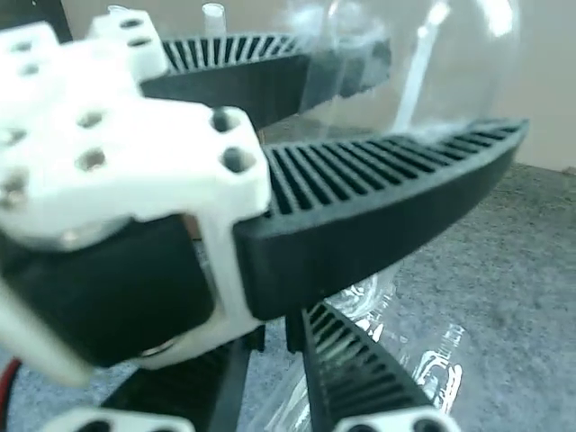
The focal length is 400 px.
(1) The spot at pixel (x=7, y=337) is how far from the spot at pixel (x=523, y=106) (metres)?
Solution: 0.431 m.
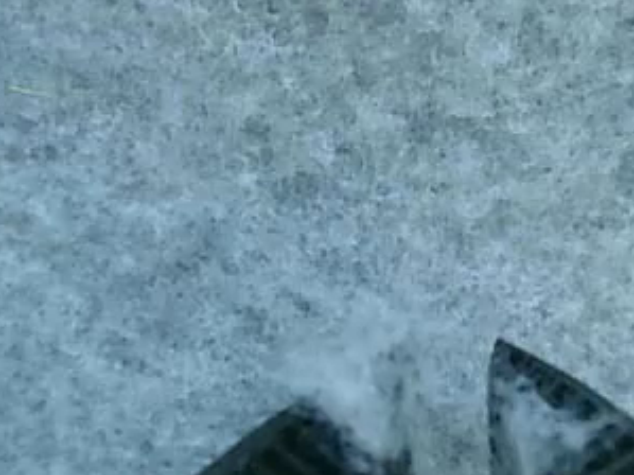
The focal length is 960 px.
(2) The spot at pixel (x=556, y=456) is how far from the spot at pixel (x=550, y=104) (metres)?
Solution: 0.051 m.
